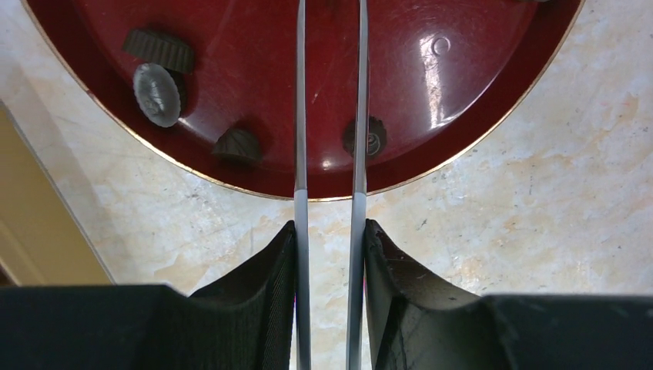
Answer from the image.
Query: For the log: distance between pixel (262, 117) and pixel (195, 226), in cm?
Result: Between pixel (262, 117) and pixel (195, 226), the distance is 9.6 cm.
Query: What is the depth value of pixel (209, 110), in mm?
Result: In camera coordinates, pixel (209, 110) has a depth of 210 mm.
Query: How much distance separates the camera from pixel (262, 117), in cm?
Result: The distance between the lens and pixel (262, 117) is 21.5 cm.
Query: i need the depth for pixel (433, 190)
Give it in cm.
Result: Seen from the camera, pixel (433, 190) lies at a depth of 24.7 cm.
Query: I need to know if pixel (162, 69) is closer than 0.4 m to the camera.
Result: Yes
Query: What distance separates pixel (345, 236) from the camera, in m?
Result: Pixel (345, 236) lies at roughly 0.255 m from the camera.
